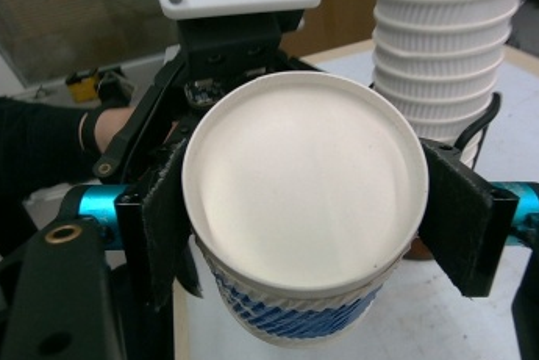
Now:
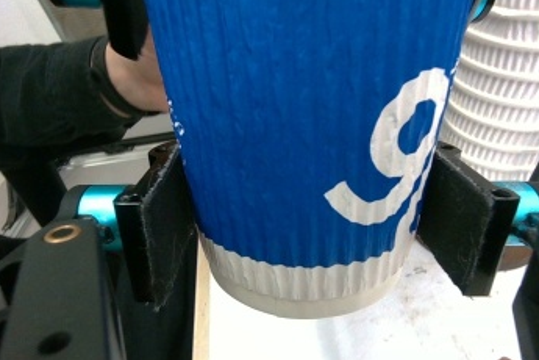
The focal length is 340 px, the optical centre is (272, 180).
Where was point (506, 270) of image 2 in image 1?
hidden
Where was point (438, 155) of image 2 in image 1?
on the gripper
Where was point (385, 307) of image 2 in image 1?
hidden
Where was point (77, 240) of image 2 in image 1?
on the gripper
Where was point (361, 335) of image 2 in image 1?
hidden
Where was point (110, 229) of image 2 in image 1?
on the gripper
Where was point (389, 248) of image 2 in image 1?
moved
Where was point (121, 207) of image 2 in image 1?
on the gripper
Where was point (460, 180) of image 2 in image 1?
on the gripper
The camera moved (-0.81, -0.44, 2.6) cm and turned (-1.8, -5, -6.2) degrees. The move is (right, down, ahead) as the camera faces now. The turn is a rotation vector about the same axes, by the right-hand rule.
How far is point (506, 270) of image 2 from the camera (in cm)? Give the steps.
Same point in image 1: hidden, so can't triangulate
Depth ≈ 24.0 cm
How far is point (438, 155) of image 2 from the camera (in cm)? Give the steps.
Same point in image 1: it moves with the camera, so can't triangulate
Depth ≈ 9.5 cm
